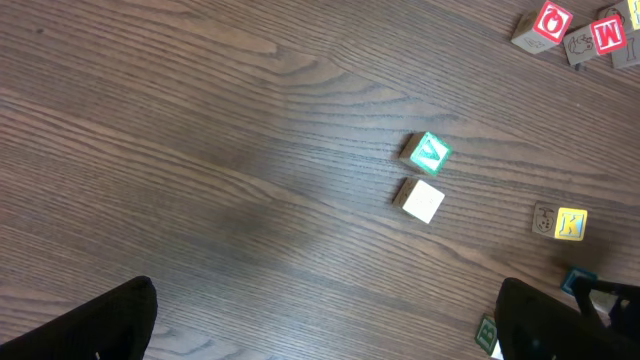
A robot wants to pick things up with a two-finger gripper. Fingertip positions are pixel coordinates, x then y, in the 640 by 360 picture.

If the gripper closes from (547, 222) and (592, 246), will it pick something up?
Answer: No

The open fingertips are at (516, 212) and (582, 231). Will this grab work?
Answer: Yes

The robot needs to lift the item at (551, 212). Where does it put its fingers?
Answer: [[523, 188], [570, 253]]

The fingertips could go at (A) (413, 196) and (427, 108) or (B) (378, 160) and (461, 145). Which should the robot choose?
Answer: B

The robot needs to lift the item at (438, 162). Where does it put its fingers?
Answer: [[391, 132], [449, 175]]

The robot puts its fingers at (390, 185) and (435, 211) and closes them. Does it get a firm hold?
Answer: Yes

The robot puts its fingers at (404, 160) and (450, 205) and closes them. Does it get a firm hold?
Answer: No

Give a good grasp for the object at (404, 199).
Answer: [[380, 182], [446, 214]]

